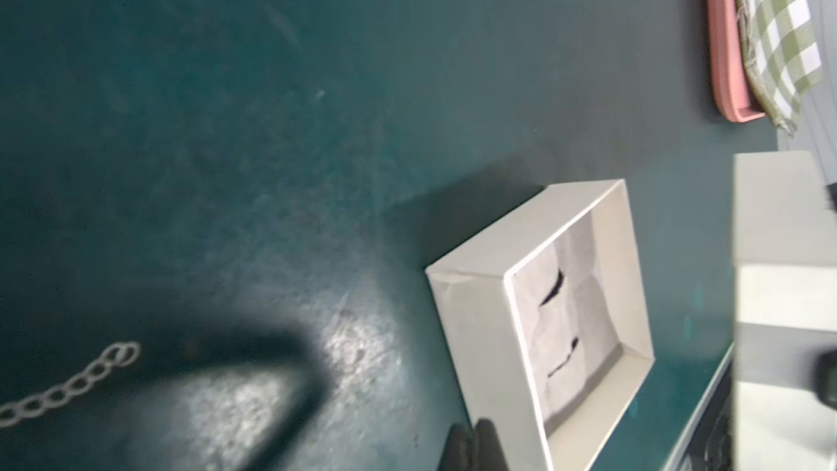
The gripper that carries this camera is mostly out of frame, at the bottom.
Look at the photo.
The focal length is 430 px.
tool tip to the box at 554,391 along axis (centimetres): 5.5
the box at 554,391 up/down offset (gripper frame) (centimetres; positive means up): -4.4
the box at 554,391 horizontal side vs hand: right
